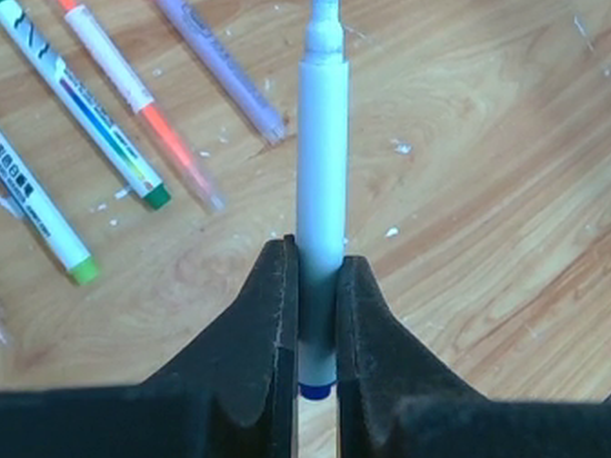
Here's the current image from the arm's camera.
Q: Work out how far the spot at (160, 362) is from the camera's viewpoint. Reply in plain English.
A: Depth: 284 millimeters.
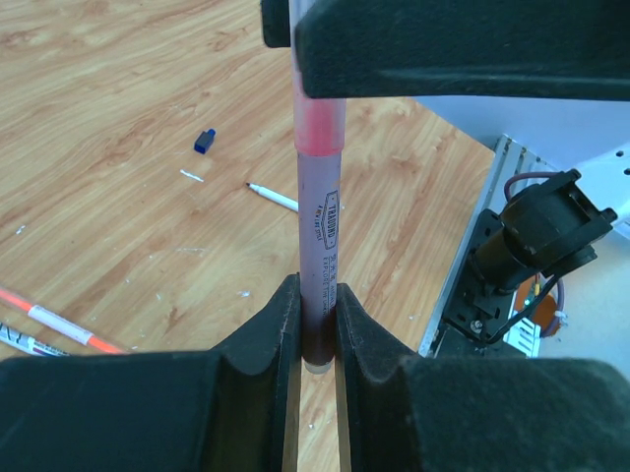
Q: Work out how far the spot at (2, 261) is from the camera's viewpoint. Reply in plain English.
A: Depth: 303 millimeters.
